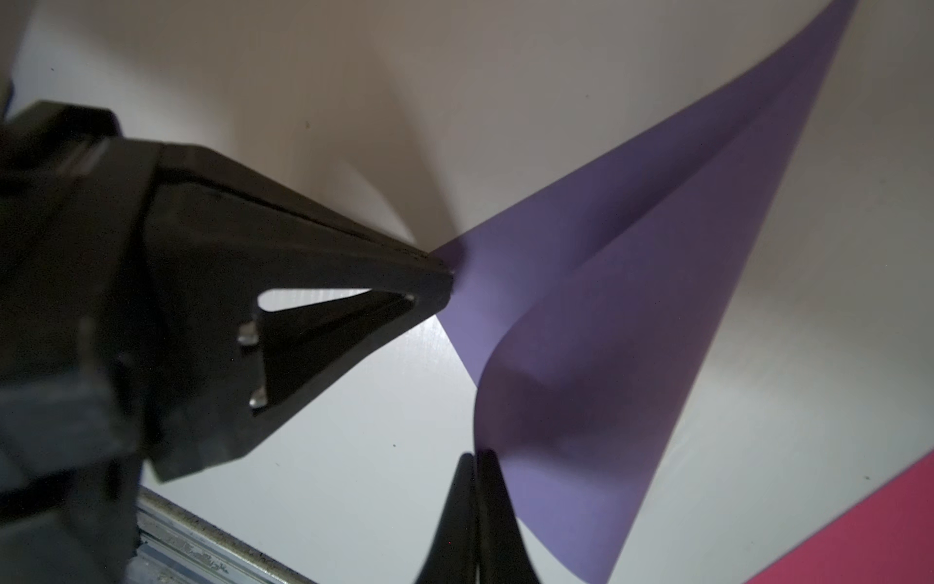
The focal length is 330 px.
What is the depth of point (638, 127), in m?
0.097
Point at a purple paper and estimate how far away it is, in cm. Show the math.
Pixel: (546, 276)
Edge pixels: (518, 203), (730, 295)
Size in pixels = √((730 - 518)² + (295 - 203)²) = 231 px
Physical size ≈ 7.3 cm
Depth = focal length · physical size / size in pixels = 330 · 7.3 / 231 = 10.4 cm
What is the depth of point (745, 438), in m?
0.121
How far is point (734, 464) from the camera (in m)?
0.125
